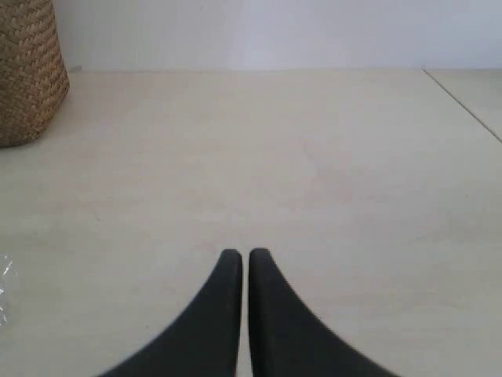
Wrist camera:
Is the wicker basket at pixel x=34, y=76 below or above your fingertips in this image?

Above.

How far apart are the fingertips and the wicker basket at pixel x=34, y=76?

About 43.0 cm.

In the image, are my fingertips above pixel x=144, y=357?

Yes.

